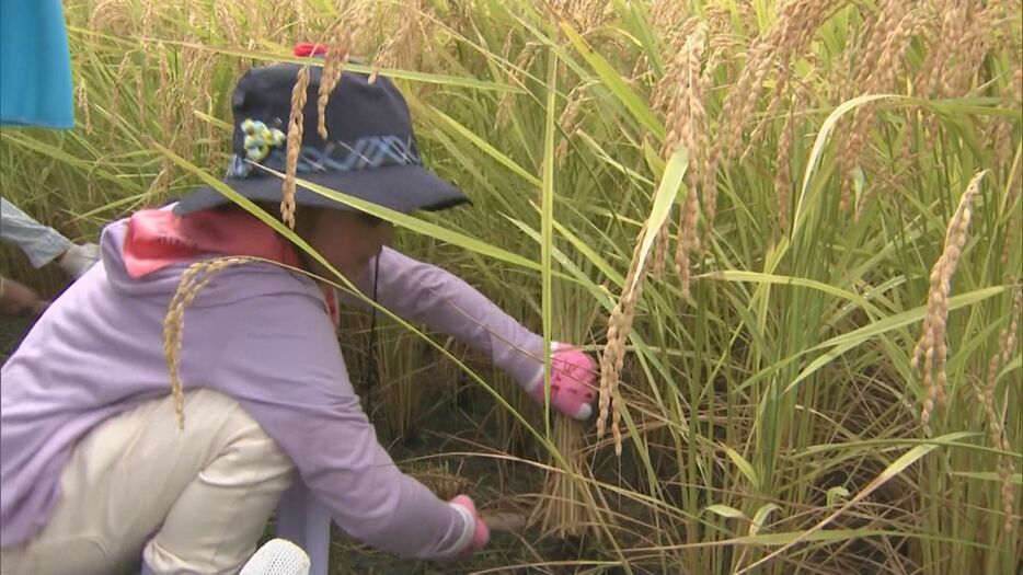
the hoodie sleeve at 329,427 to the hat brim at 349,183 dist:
0.24m
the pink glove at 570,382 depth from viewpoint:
1.67m
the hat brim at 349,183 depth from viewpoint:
1.47m
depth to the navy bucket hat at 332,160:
1.49m
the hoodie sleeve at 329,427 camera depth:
1.50m
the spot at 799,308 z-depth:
1.33m
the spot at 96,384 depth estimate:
1.52m
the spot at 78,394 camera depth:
1.52m
